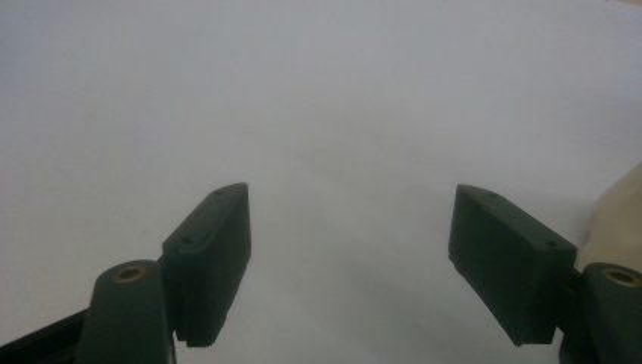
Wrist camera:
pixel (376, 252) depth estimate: 0.156 m.
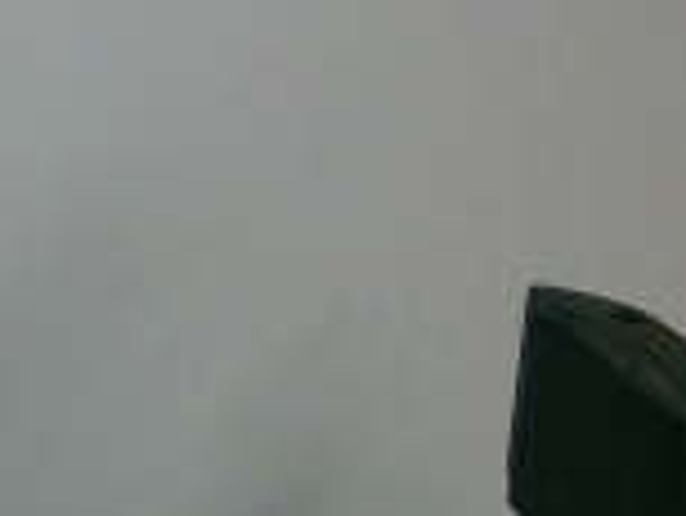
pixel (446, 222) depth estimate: 0.206 m.
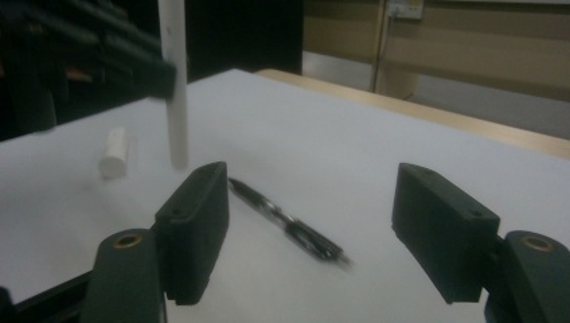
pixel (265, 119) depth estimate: 0.420 m.
